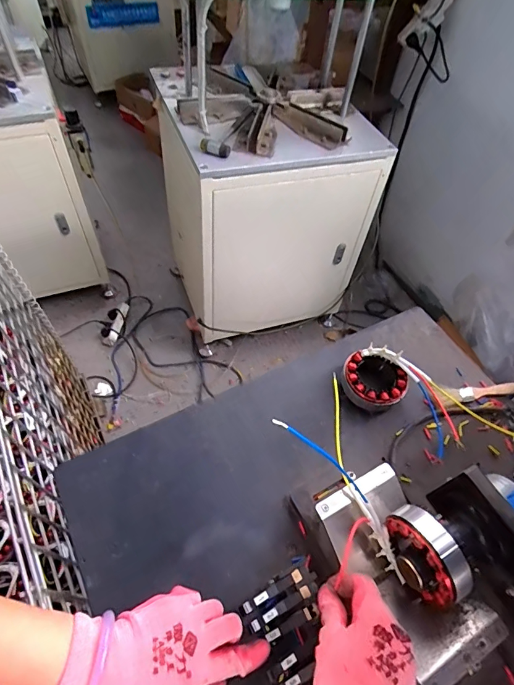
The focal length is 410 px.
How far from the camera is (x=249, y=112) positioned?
3.531 feet

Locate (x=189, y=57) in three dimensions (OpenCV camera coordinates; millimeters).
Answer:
(-172, -735, 1048)

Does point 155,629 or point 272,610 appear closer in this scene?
point 155,629

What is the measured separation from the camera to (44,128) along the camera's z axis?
1.18 metres

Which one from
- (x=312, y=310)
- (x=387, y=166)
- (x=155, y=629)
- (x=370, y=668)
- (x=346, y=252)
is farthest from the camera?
(x=312, y=310)

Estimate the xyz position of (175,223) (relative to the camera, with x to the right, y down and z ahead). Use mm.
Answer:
(-292, -424, 1452)

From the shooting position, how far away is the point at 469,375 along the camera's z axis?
609 mm

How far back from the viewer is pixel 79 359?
1.57 m

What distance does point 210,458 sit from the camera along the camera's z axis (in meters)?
0.51

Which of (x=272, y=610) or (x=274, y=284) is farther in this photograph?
(x=274, y=284)

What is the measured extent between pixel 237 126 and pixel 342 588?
1.04m

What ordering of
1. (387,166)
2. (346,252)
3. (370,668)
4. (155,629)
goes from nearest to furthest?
(370,668)
(155,629)
(387,166)
(346,252)

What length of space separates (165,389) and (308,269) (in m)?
0.67

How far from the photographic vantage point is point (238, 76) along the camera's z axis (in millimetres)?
1266

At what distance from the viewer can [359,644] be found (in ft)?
0.98

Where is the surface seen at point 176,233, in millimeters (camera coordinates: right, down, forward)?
(-284, -385, 1437)

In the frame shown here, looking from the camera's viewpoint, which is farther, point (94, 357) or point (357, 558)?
point (94, 357)

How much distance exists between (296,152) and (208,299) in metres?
0.53

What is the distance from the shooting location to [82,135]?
1.31m

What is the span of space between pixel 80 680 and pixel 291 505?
0.26 meters

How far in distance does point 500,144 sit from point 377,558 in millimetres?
2132

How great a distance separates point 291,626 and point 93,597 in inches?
8.17

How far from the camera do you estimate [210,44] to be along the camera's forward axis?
6.658 ft
